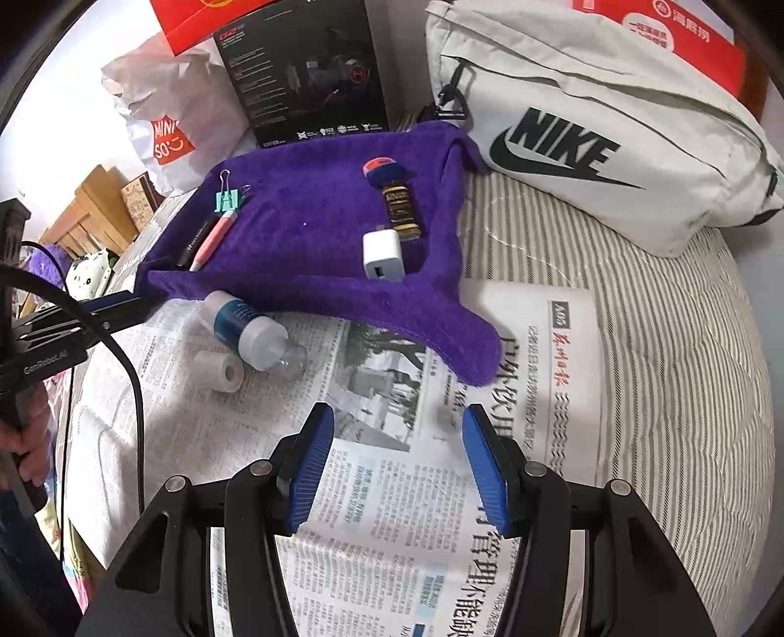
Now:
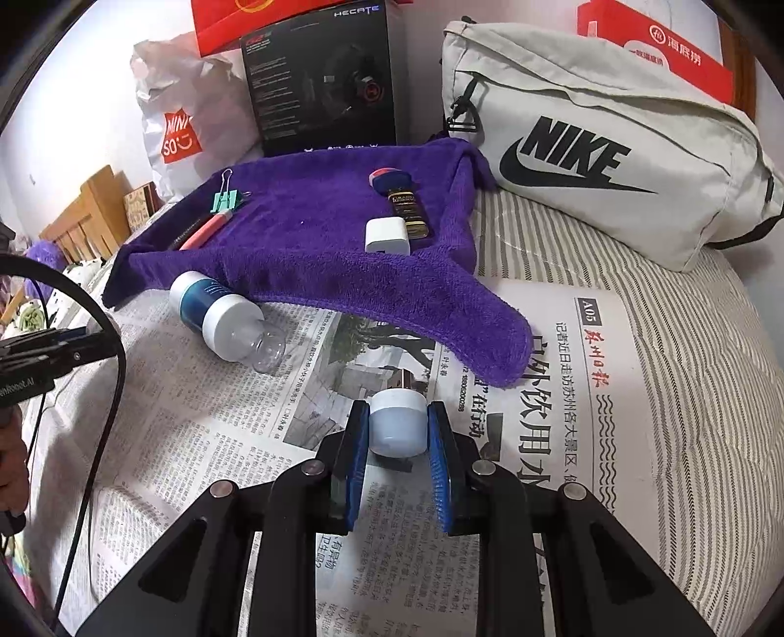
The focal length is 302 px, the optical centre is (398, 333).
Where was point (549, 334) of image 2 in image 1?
[522, 337]
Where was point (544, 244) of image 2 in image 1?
[530, 235]
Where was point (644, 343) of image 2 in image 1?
[612, 340]
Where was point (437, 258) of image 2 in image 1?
[425, 292]
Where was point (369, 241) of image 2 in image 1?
[367, 260]
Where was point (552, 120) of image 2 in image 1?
[541, 112]
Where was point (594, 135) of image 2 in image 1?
[583, 129]
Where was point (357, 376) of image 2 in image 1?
[367, 378]
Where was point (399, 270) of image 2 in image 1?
[394, 295]
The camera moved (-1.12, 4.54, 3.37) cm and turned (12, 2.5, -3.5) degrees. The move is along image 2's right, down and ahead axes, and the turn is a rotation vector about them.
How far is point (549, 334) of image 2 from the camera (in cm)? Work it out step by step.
Match in image 1: (522, 337)
Lens distortion: too large to triangulate
Depth ≈ 14.9 cm
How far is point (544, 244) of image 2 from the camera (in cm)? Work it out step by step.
Match in image 1: (530, 235)
Lens distortion: too large to triangulate
Depth ≈ 21.3 cm
